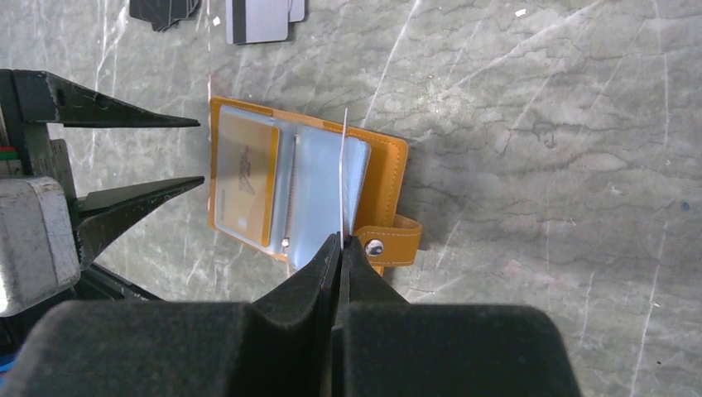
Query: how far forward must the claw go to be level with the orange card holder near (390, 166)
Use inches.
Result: 2.0 in.
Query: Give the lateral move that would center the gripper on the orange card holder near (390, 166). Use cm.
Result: Right 2.3 cm.
